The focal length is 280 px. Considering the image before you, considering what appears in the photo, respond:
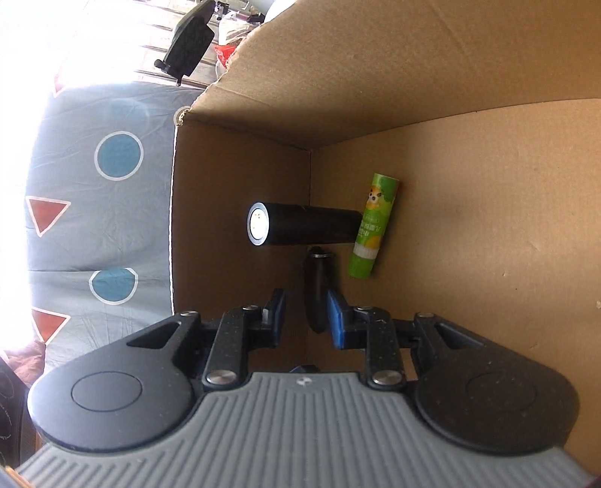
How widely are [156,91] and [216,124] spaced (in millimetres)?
1225

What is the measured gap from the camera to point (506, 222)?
0.127 m

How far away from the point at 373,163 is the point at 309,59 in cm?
10.0

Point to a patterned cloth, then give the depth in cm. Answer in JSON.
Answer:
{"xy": [101, 187], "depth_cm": 94.1}

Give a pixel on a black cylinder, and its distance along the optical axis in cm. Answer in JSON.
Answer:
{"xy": [301, 225], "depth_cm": 15.2}

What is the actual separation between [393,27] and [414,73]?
0.111ft

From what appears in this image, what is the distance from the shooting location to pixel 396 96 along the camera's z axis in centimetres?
13.3

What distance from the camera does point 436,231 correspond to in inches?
6.33

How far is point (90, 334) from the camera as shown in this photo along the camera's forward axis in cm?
88.3

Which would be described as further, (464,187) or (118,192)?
(118,192)

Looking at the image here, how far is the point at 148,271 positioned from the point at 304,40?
122.7 cm

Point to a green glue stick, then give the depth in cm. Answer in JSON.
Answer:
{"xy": [373, 225], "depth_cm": 17.3}

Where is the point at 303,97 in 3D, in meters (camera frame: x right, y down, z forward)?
(0.000, -0.072, 0.142)

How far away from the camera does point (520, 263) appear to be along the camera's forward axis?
120 mm

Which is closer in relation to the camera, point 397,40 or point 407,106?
point 397,40

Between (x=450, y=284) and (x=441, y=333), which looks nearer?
(x=441, y=333)

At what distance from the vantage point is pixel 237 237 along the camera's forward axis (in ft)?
0.615

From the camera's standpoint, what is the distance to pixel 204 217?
6.74 inches

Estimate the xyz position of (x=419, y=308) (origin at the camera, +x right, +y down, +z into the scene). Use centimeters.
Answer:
(7.5, 5.2, 16.8)

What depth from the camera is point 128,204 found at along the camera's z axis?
3.363ft
